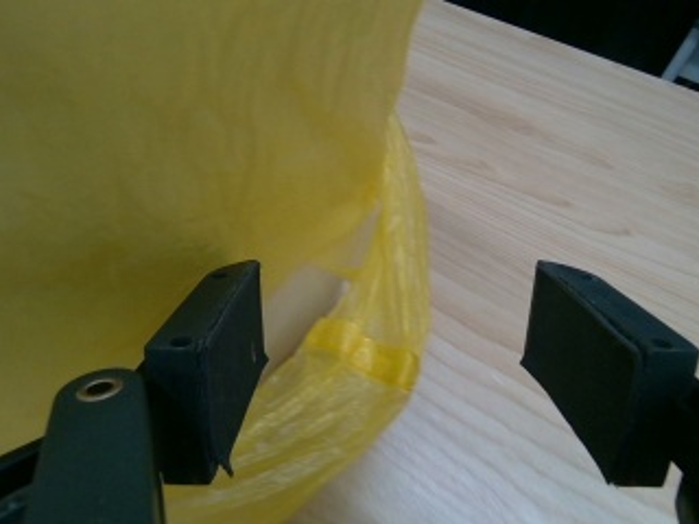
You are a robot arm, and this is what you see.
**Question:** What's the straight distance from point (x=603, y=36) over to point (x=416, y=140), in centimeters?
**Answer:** Just about 179.7 cm.

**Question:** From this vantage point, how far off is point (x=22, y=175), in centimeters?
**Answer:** Somewhere near 8.2 cm.

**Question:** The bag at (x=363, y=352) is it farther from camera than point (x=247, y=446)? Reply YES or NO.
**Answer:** YES.

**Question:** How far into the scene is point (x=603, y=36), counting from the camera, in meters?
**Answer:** 1.669 m from the camera.

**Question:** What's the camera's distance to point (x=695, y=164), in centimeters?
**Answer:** 30.2 cm.

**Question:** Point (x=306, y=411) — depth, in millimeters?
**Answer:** 149 mm, roughly.

